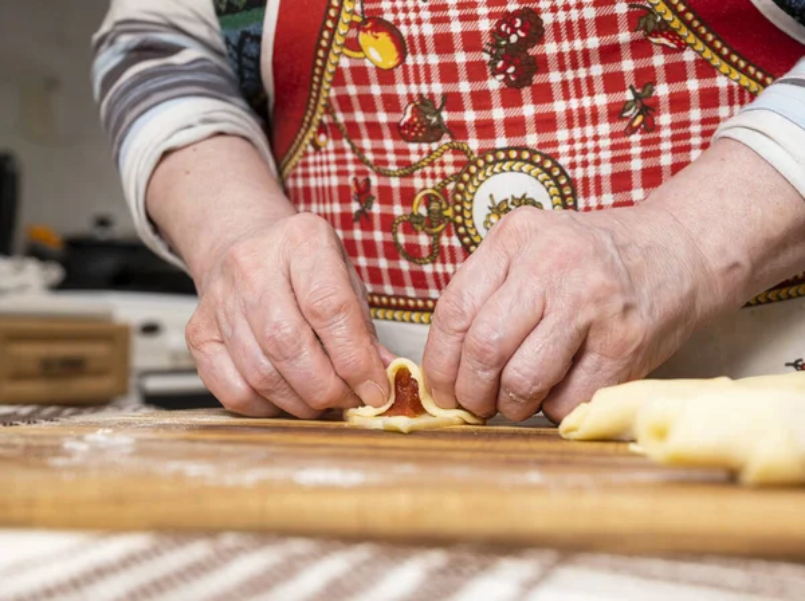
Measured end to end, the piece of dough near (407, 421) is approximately 68 millimetres.
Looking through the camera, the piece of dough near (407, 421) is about 623 millimetres away.
